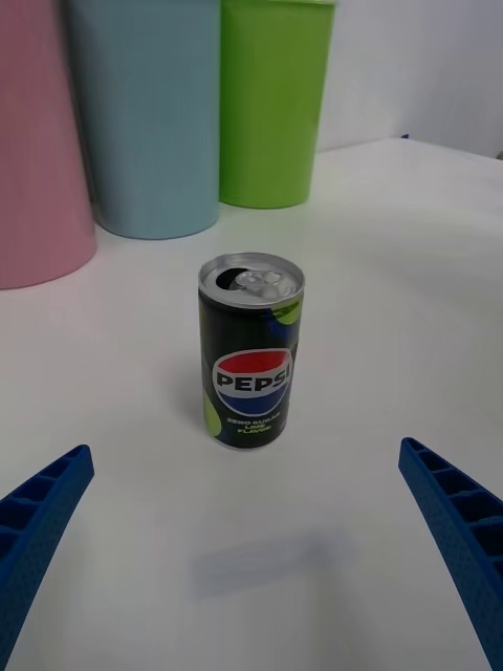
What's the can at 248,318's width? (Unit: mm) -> Approximately 49 mm.
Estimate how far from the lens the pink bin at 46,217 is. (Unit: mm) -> Approximately 360 mm.
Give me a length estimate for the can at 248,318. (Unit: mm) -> Approximately 113 mm.
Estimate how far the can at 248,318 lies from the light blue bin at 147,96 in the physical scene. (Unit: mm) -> Approximately 301 mm.
